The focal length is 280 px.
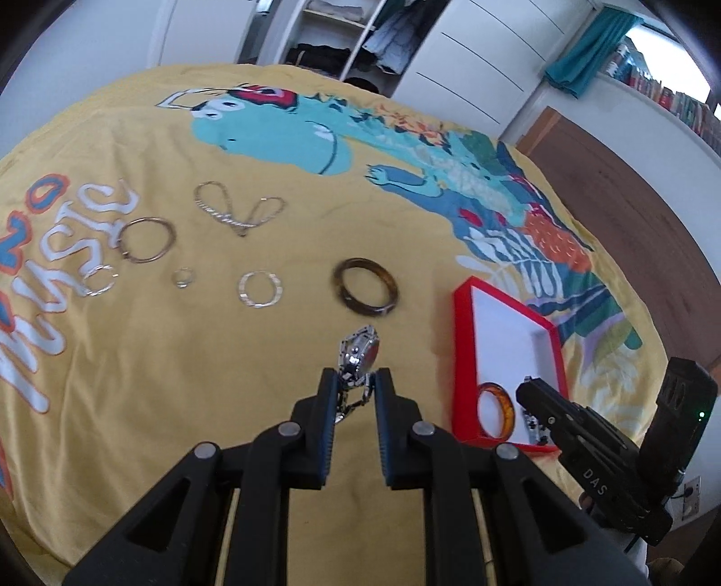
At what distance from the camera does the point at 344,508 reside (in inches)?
6.57

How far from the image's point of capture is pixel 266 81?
2.028 feet

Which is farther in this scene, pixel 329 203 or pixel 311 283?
pixel 329 203

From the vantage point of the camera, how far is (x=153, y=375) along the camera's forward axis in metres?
0.162

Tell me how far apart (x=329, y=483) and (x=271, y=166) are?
0.400 metres

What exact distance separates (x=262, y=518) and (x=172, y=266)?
0.253m

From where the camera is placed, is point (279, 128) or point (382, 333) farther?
point (279, 128)

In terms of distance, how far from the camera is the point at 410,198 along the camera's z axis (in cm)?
45.9

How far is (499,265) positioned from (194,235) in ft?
1.586

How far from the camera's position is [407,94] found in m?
1.169

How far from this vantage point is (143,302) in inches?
7.53

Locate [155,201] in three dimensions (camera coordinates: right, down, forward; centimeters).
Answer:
(-23.9, -12.2, 24.8)

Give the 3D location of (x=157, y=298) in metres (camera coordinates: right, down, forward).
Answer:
(-0.177, -0.005, 0.200)

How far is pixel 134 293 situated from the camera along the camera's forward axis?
0.625ft

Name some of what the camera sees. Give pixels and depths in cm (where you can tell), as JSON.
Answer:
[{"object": "twisted silver hoop", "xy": [260, 289]}, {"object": "small ring", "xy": [183, 277]}, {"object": "box", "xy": [464, 316], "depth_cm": 31.1}, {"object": "gold hoop", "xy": [146, 238]}, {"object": "chain", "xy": [235, 222]}, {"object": "silver wristwatch", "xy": [358, 353], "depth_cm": 12.2}]

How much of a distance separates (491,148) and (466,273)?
2.813 feet

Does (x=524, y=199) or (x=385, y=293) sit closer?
(x=385, y=293)

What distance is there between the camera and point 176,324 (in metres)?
0.196
